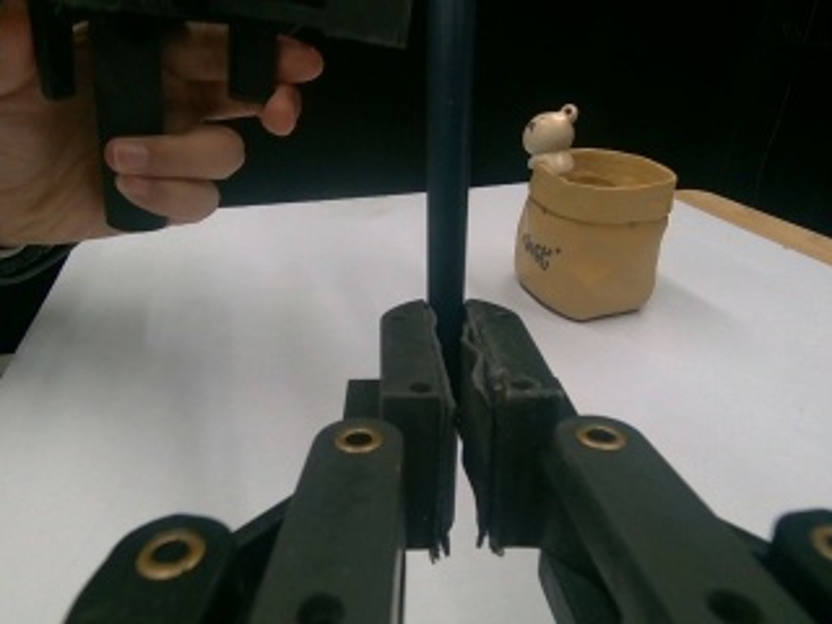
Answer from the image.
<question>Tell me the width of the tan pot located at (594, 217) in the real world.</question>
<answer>7.6 centimetres</answer>
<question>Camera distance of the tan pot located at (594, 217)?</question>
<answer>28.3 centimetres</answer>
